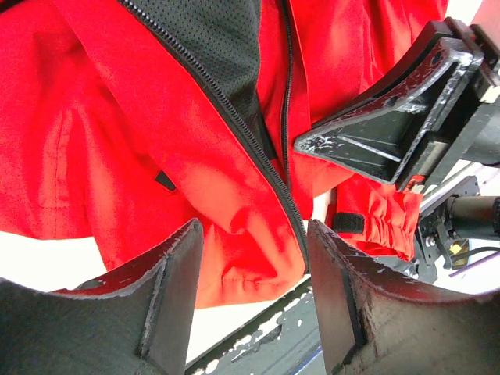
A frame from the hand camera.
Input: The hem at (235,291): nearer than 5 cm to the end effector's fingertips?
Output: No
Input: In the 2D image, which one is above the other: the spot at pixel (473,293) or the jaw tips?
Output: The jaw tips
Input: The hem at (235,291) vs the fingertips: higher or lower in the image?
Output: Lower
